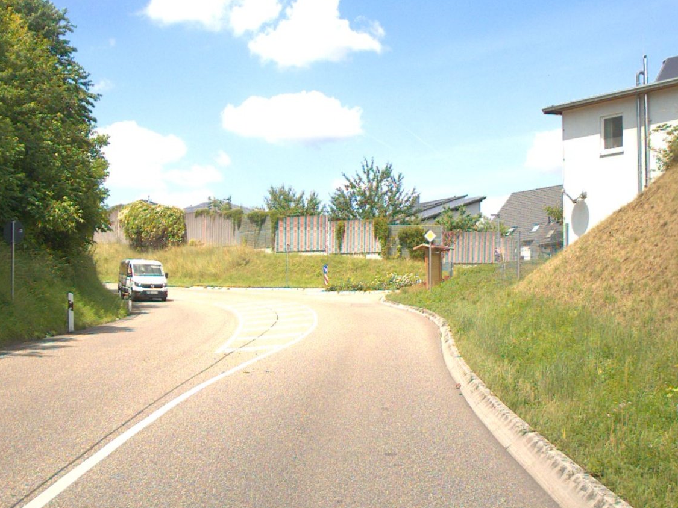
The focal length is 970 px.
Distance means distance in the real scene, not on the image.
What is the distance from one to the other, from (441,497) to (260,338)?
17307 mm

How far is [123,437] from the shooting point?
29.4 feet

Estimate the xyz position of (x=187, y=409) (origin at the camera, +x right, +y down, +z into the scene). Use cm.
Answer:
(-174, 170, 1111)

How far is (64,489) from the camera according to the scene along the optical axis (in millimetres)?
6861

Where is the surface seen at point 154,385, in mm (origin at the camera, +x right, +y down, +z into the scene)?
(-2533, 1729, 13306)

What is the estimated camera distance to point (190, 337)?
23912 millimetres

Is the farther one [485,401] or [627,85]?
[627,85]

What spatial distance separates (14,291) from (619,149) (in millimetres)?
19386

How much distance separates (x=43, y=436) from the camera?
907cm

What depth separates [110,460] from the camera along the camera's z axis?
7.88 meters

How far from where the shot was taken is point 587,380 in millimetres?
11320

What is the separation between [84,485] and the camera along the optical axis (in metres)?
6.99

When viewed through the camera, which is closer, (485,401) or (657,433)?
(657,433)

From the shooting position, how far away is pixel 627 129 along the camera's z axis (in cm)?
3184

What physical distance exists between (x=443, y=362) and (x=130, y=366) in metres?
5.71

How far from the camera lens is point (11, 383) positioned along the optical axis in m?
13.3

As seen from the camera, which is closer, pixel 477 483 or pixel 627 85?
pixel 477 483

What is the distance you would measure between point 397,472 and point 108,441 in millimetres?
2815

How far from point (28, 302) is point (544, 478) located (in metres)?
22.2

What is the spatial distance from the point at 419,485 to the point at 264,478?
1163 mm

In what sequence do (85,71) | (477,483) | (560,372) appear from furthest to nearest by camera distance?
(85,71)
(560,372)
(477,483)

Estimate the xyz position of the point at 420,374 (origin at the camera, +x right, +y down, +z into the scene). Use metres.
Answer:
(1.33, 1.88, 15.80)

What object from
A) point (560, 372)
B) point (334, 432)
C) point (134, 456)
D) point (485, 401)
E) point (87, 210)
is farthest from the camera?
point (87, 210)
